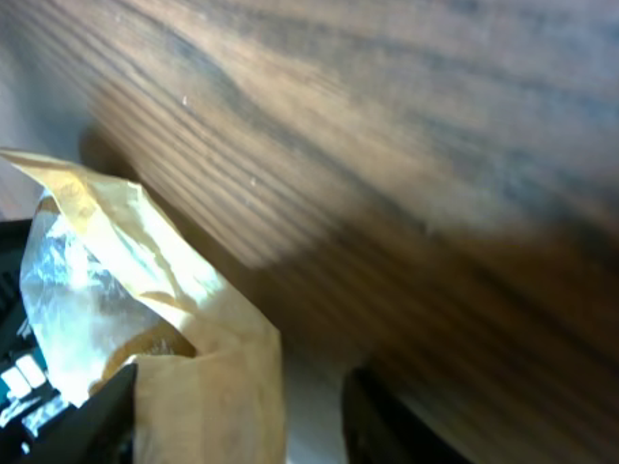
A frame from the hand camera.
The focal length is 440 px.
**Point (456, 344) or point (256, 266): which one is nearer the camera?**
Point (456, 344)

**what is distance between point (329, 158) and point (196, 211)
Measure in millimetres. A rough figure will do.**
Approximately 55 millimeters

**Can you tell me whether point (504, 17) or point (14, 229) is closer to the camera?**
Point (504, 17)

